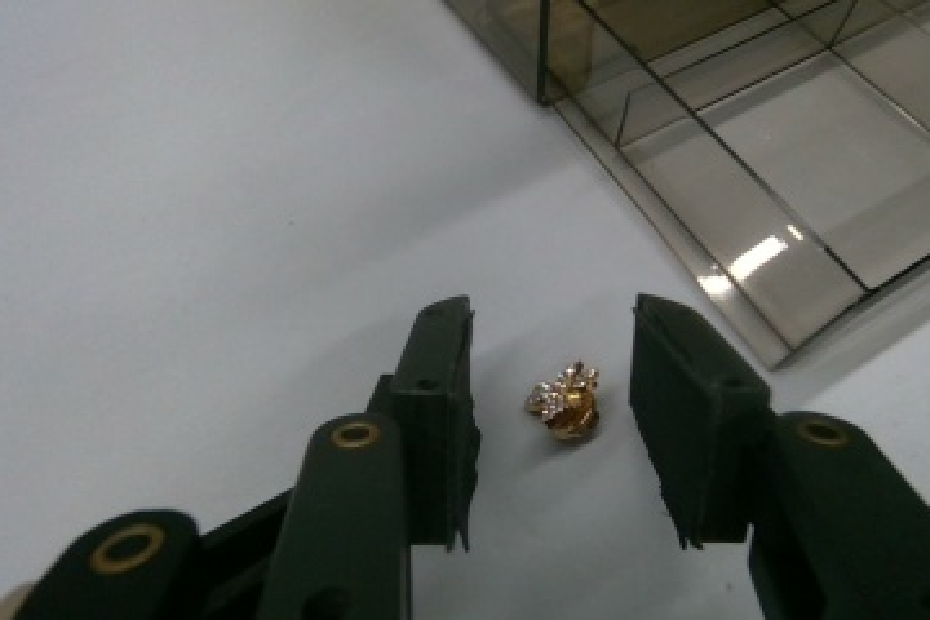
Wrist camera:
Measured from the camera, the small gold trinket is 112 mm away.
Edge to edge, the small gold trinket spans 13 mm.
